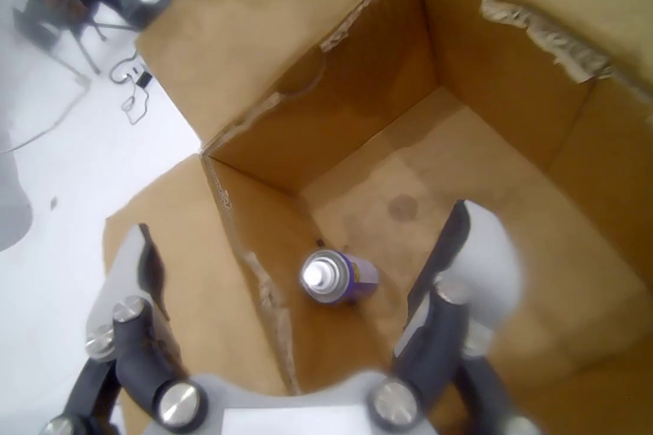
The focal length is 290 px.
Tell me how wide the white cap at pixel (316, 275) is. Measure in cm.
Answer:
Around 2.6 cm, I'd say.
How far is the white cap at pixel (316, 275) from where the picture was taken (cm)?
Answer:
About 22.5 cm.
